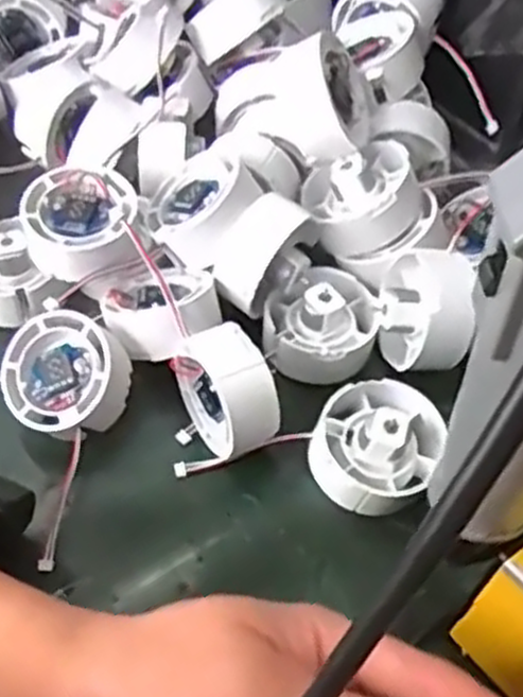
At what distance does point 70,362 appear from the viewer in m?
0.36

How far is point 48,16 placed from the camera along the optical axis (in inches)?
20.10

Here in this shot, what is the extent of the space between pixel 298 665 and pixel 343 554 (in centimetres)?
11.5

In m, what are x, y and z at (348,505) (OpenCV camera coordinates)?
(0.036, 0.068, 0.344)

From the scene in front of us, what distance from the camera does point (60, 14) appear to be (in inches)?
20.33

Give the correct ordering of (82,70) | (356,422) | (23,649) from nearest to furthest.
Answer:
(23,649), (356,422), (82,70)

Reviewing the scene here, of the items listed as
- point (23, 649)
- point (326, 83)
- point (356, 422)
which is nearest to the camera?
point (23, 649)

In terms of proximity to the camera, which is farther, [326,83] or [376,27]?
[376,27]

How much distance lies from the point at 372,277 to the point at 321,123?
74 millimetres

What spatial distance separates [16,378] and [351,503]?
0.524 feet

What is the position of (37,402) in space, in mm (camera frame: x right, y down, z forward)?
(-101, 25, 359)

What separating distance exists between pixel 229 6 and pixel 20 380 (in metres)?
0.24

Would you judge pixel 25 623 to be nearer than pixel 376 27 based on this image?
Yes

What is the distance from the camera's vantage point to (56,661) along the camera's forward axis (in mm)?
228

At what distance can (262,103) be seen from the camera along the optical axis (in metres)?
0.44

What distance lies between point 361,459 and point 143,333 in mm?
112

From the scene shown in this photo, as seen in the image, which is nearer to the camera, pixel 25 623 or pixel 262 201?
pixel 25 623

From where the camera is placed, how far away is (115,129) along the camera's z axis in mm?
447

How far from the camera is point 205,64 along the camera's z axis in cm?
48.7

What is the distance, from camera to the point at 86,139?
43.7cm

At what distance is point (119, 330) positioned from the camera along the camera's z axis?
14.72 inches

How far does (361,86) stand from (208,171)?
0.09 m

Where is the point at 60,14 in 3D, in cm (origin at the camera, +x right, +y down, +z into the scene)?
(-12.1, -19.3, 51.6)
